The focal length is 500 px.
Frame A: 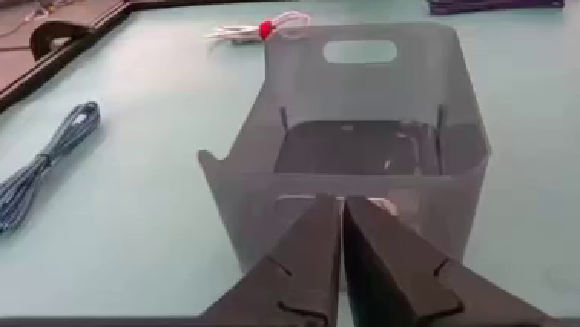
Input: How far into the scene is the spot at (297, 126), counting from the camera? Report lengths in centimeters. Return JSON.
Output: {"estimate_cm": 42.6}
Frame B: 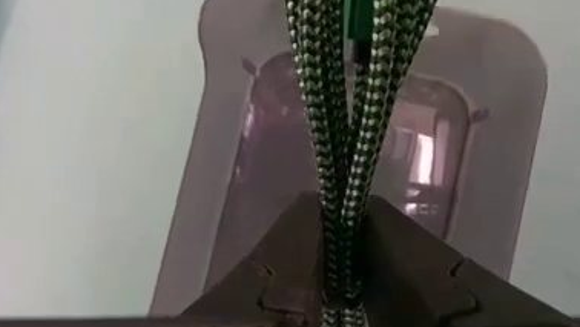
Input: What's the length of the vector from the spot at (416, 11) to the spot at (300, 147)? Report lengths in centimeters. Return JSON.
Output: {"estimate_cm": 19.4}
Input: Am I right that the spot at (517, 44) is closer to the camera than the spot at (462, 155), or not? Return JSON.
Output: {"estimate": true}
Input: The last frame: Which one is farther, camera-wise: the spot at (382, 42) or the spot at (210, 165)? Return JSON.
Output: {"estimate": "spot at (210, 165)"}
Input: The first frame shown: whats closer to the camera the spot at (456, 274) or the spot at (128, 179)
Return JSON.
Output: {"estimate": "spot at (456, 274)"}
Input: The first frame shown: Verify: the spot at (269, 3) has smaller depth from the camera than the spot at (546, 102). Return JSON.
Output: {"estimate": false}
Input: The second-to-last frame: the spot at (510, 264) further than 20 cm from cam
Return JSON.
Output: {"estimate": true}
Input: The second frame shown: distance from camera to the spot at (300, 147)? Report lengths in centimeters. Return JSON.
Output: {"estimate_cm": 27.9}
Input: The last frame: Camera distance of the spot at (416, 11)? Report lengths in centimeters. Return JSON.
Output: {"estimate_cm": 8.6}
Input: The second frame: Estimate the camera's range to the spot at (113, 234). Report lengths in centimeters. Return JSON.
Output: {"estimate_cm": 29.8}
